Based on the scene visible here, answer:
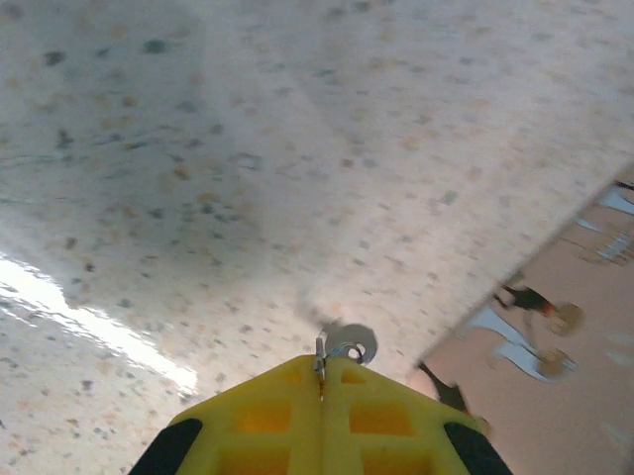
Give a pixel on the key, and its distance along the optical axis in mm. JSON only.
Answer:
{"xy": [346, 348], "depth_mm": 134}

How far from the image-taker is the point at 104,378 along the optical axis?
4.10 inches

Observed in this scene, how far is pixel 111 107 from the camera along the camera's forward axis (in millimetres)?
80

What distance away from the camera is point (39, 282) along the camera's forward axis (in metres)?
0.088

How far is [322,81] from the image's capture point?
96 mm

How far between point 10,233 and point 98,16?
1.92 inches

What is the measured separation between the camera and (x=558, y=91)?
129 millimetres

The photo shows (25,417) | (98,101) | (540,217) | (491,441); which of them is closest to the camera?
(98,101)

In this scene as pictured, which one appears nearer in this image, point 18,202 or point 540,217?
point 18,202

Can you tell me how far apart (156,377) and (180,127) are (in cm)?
7.1

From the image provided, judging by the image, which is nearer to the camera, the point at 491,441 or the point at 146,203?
the point at 146,203

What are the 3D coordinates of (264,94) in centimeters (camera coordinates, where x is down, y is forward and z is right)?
(-3.4, 9.2, -1.3)

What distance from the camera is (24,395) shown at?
0.318 ft

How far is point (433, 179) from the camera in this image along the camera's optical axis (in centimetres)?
12.2

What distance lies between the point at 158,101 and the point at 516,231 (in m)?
0.132

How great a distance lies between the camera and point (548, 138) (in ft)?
0.444

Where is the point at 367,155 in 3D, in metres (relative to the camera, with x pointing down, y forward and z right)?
(-0.023, 0.109, 0.014)

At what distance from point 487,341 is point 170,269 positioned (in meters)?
0.116
